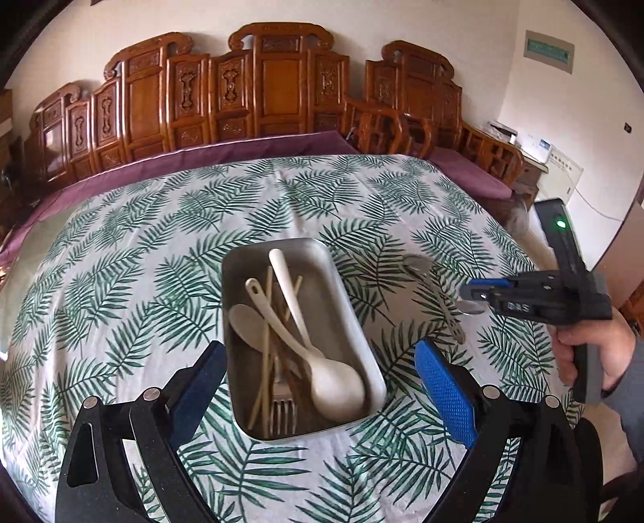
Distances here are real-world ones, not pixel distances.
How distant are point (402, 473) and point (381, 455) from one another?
0.030m

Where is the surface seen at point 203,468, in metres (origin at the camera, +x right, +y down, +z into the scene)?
(-0.108, 0.177, 0.154)

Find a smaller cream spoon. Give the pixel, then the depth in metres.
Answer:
(245, 326), 0.243 metres

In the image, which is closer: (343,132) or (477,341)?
(477,341)

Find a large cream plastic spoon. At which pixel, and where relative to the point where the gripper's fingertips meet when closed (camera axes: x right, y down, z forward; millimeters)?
[322,361], offset (1, 45, 86)

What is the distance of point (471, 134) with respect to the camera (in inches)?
45.34

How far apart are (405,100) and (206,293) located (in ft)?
4.741

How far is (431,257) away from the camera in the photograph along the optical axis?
374 mm

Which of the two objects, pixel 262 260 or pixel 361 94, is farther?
pixel 361 94

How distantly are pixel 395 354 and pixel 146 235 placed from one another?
43.3 centimetres

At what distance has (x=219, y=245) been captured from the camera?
0.351m

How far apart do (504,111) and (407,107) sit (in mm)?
1037

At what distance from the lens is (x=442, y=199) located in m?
0.526

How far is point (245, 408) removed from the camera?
188mm

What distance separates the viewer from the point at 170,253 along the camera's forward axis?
13.05 inches

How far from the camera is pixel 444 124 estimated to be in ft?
4.003

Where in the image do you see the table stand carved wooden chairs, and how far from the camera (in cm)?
(278, 88), 94.5 cm

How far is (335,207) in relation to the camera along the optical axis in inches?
17.47

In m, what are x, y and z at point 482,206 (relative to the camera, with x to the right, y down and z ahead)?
(0.760, -0.319, 0.959)

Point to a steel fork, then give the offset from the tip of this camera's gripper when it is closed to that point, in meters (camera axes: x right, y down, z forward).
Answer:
(282, 410), offset (-0.036, 0.091, 0.070)

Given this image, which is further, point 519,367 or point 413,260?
point 413,260
